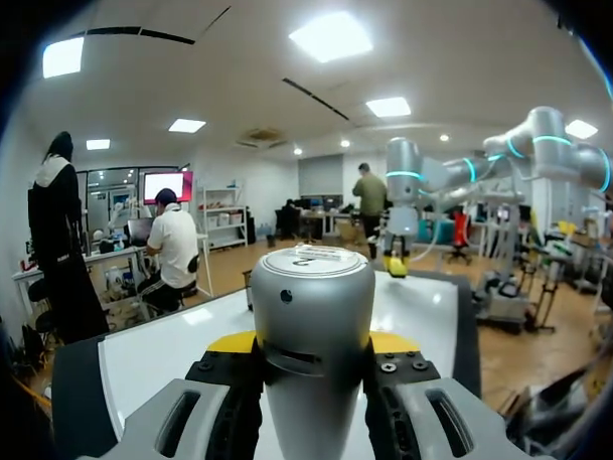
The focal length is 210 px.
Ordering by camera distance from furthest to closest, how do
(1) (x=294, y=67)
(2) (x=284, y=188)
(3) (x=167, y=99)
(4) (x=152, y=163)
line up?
(2) (x=284, y=188) > (4) (x=152, y=163) > (3) (x=167, y=99) > (1) (x=294, y=67)

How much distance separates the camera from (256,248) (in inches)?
197.55

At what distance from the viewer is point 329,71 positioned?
6.703 feet

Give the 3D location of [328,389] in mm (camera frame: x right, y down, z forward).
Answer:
(8, 65, 70)

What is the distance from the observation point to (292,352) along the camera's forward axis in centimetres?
7.0

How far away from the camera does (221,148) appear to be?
4.861 metres

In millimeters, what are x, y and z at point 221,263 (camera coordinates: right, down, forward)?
(-1576, 601, 3719)

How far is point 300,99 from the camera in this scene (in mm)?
2780

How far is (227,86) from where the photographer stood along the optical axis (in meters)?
2.221

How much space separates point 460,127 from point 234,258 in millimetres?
5128

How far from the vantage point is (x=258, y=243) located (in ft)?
18.168

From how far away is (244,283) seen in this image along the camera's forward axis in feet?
9.043

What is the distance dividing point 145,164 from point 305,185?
188.76 inches

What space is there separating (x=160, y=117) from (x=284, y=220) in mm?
4309

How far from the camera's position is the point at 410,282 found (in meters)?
0.658

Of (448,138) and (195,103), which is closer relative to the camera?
(195,103)

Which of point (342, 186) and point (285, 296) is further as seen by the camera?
point (342, 186)

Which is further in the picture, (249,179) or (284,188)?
(284,188)

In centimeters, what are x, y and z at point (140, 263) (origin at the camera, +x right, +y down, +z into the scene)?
(-153.7, 27.9, 151.1)

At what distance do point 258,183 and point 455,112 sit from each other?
503.0cm

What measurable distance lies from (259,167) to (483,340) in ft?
19.754

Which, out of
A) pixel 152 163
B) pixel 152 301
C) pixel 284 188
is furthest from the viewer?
pixel 284 188

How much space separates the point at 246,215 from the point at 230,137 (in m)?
2.082
